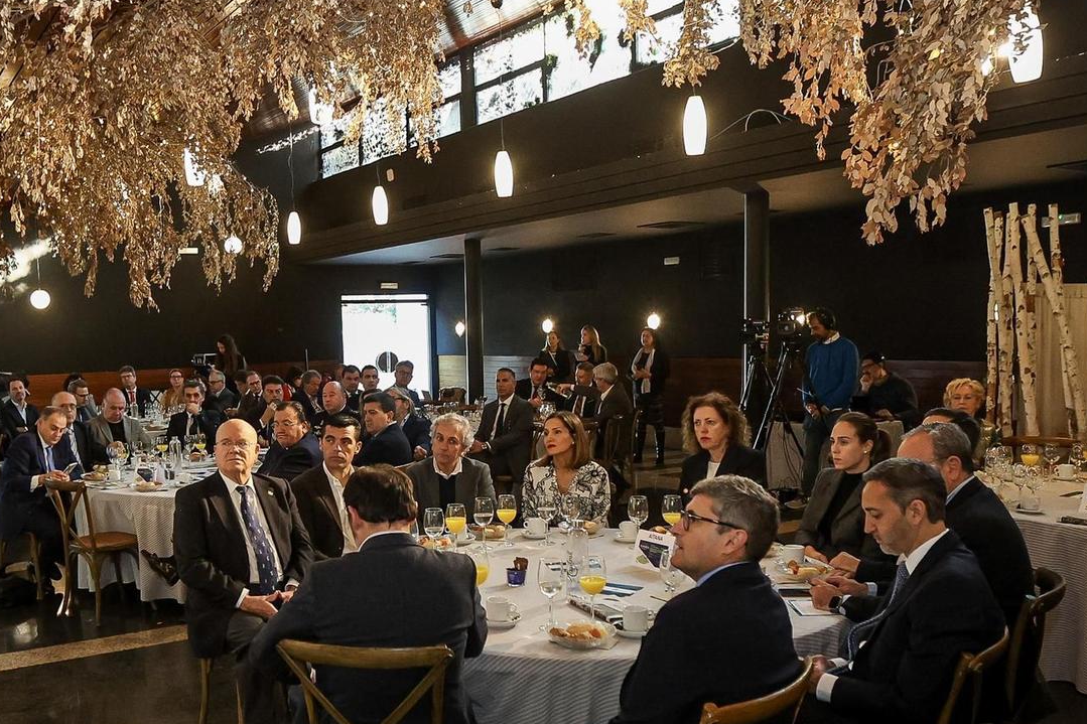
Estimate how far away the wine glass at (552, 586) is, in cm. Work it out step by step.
Endpoints: (553, 557), (548, 625)
Actual size: about 23.8 cm
Size in the image = sqrt((553 - 548)^2 + (625 - 557)^2) = 68 px
Focal length: about 1030 px
Depth = focal length * actual size / size in the image = 1030 * 23.8 / 68 = 360.5 cm
